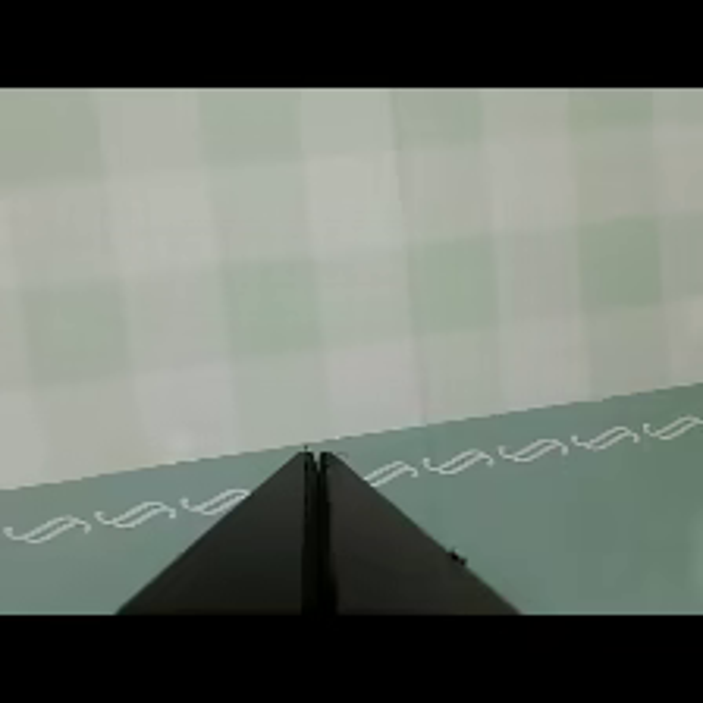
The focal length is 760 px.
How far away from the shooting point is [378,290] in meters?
0.323

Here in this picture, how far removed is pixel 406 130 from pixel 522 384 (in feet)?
0.401

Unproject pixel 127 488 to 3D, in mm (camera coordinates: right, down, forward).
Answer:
(-83, 51, 312)

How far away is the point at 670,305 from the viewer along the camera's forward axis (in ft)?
1.134

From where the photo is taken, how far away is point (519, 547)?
0.342 m

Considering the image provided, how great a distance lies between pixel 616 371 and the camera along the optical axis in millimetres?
344

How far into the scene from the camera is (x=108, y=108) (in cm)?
29.9

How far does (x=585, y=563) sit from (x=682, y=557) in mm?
49

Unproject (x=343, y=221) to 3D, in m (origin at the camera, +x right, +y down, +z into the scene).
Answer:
(0.007, -0.060, 0.318)

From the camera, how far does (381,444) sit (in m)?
0.329

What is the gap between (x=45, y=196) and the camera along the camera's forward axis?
29.8cm

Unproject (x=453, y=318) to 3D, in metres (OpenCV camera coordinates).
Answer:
(0.055, -0.020, 0.330)

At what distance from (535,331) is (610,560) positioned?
114 millimetres

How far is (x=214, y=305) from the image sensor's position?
313 mm

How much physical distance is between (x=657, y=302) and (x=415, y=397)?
0.121 m

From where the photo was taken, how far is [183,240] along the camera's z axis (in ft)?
1.011

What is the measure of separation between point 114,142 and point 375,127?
0.350 feet

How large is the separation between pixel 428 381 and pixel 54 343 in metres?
0.157
